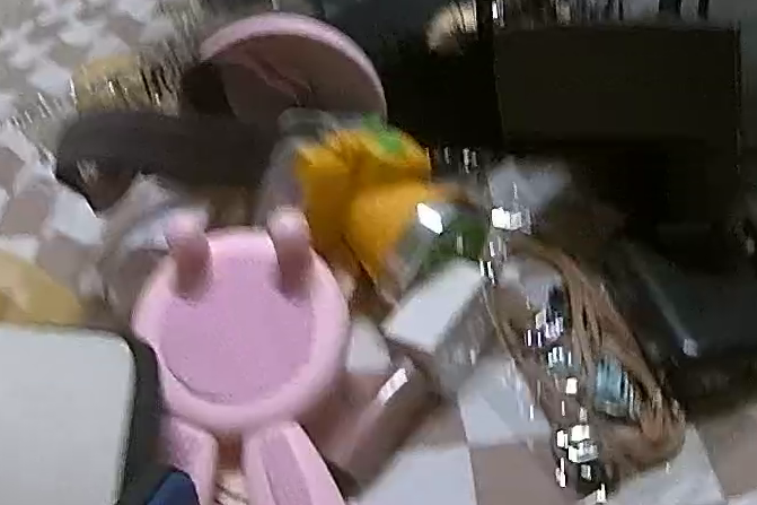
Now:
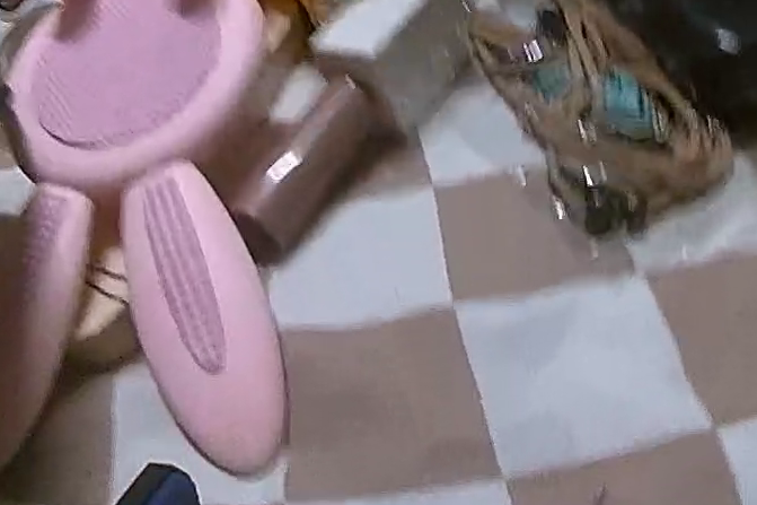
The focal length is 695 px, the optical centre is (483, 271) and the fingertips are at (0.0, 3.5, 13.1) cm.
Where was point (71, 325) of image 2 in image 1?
out of view
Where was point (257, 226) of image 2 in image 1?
[343, 471]
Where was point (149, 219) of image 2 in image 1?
[267, 464]
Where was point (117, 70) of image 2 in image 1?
[233, 338]
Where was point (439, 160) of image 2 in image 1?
[472, 422]
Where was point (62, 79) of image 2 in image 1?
[188, 338]
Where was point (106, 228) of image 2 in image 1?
[227, 460]
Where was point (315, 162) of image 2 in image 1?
[383, 421]
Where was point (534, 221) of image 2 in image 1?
[540, 481]
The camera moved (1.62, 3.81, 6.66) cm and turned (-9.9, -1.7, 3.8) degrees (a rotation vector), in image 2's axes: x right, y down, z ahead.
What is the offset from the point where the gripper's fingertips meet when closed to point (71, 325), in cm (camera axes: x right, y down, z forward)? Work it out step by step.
Same point in image 1: out of view, so can't triangulate
Estimated depth ~ 13.6 cm
Right of the camera ~ -9.3 cm
Down from the camera ~ 1.2 cm
From the fingertips = (right, down, depth) - fingertips = (-9.3, 1.2, 13.6) - (0.0, 3.5, 13.1) = (-9.3, -2.3, 0.5) cm
Between the fingers? no
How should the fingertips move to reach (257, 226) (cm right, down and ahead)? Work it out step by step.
Same point in image 1: (343, 471)
Lens distortion: too large to triangulate
Estimated depth ~ 15.1 cm
Right of the camera ~ -5.1 cm
Down from the camera ~ -1.0 cm
From the fingertips = (right, down, depth) - fingertips = (-5.1, -1.0, 15.1) - (0.0, 3.5, 13.1) = (-5.1, -4.5, 2.0) cm
Between the fingers? no
